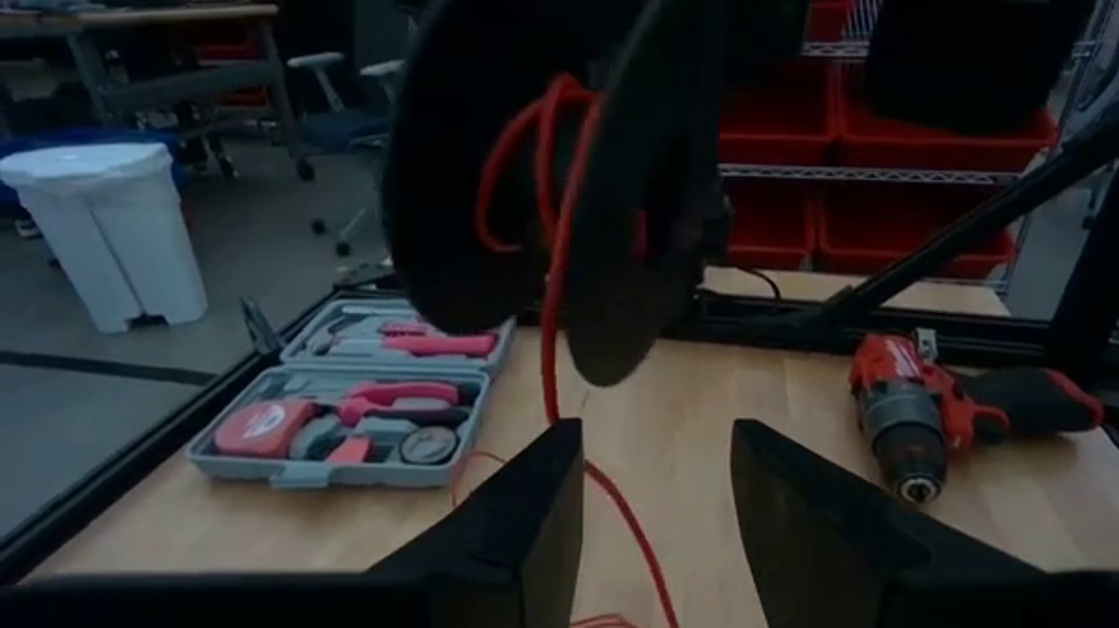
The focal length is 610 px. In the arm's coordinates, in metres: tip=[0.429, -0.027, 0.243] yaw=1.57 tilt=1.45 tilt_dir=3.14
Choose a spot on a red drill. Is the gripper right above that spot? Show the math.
Red drill: at (934, 411)
Where the gripper would land: below the image
Gap right in the image ≈ 0.228 m
Gap up in the image ≈ 0.271 m
Image right, in the arm's axes = (cos(yaw), sin(yaw)) = (cos(1.57), sin(1.57)) = (0.001, 1.000)
Image up, in the arm's axes = (-sin(yaw), cos(yaw)) = (-1.000, 0.001)
Move = gap right × image right + gap up × image up = 0.228 × (0.001, 1.000) + 0.271 × (-1.000, 0.001) = (-0.271, 0.228) m
New position = tip + move = (0.429, -0.027) + (-0.271, 0.228) = (0.158, 0.201) m
Length of the move = √((-0.271)² + 0.228²) = 0.354 m
Lined up (within 0.02 m)? 0.354 ≥ 0.02, so no
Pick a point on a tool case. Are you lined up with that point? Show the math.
Tool case: at (357, 415)
Where the gripper would land: below the image
Gap right in the image ≈ -0.201 m
Gap up in the image ≈ 0.313 m
Image right, in the arm's axes = (cos(yaw), sin(yaw)) = (cos(1.57), sin(1.57)) = (0.001, 1.000)
Image up, in the arm's axes = (-sin(yaw), cos(yaw)) = (-1.000, 0.001)
Move = gap right × image right + gap up × image up = -0.201 × (0.001, 1.000) + 0.313 × (-1.000, 0.001) = (-0.313, -0.201) m
New position = tip + move = (0.429, -0.027) + (-0.313, -0.201) = (0.116, -0.228) m
Length of the move = √((-0.313)² + (-0.201)²) = 0.372 m
Lined up (within 0.02 m)? 0.372 ≥ 0.02, so no
